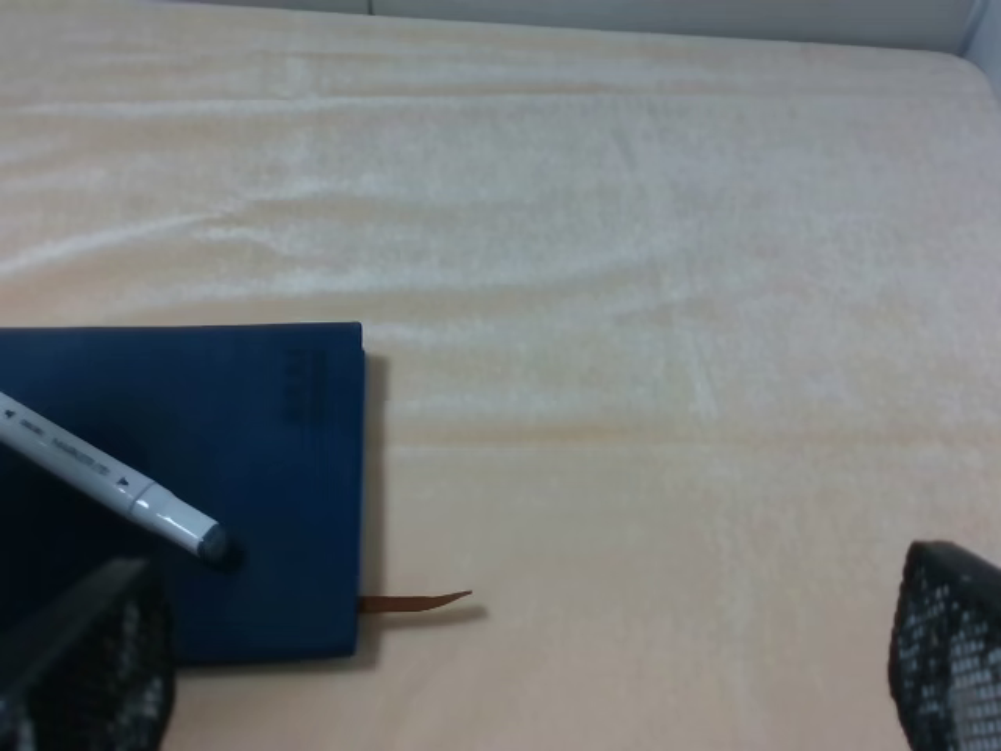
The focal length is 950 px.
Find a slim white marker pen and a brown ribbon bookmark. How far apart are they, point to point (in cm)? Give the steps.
Slim white marker pen: at (99, 476), depth ≈ 36.9 cm
Brown ribbon bookmark: at (377, 603), depth ≈ 36.9 cm
Gap in the image plane ≈ 11.7 cm
Depth gap = 36.9 - 36.9 = 0.0 cm
Total distance = √(gap in the image plane² + depth gap²) = √(11.7² + 0.0²) = 11.7 cm
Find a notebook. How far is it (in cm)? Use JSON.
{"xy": [241, 418], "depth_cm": 40.8}
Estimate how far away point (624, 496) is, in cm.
41.4
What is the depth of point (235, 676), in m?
0.355
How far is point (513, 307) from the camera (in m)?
0.480
